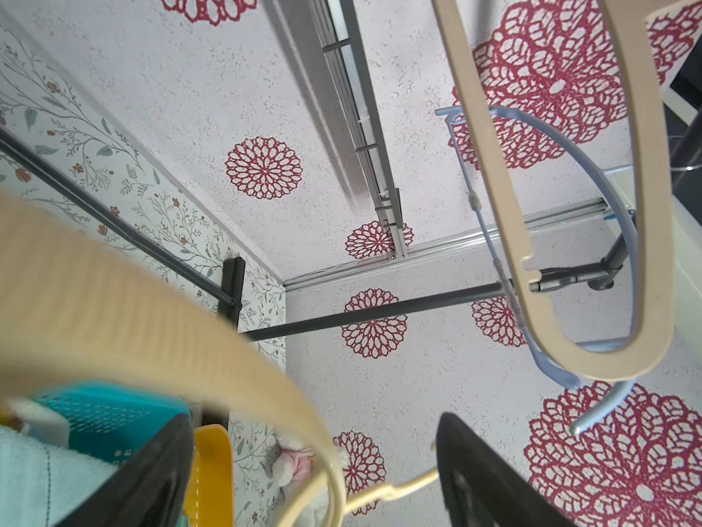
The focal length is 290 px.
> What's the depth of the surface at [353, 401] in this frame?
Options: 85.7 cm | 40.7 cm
85.7 cm
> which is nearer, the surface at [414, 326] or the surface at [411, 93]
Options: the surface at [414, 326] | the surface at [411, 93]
the surface at [411, 93]
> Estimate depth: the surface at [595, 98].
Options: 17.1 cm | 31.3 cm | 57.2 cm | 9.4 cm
57.2 cm
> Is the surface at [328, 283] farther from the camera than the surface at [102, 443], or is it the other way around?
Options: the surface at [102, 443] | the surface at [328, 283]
the surface at [328, 283]
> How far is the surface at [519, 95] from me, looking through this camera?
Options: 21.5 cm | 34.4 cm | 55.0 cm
55.0 cm
